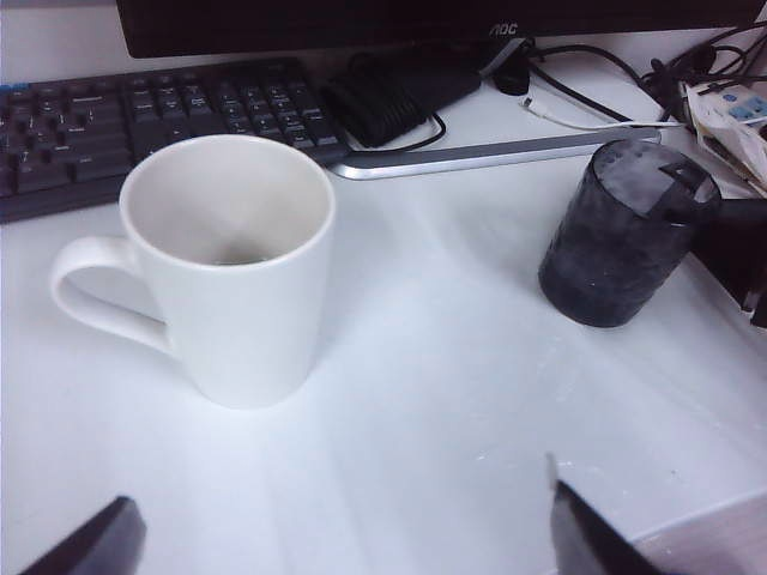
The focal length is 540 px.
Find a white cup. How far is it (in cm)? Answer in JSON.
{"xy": [234, 274], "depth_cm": 20.1}
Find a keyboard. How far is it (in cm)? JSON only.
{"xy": [143, 121], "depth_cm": 39.7}
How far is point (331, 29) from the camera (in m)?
0.37
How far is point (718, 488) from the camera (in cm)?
30.3
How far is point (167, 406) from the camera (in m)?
0.29
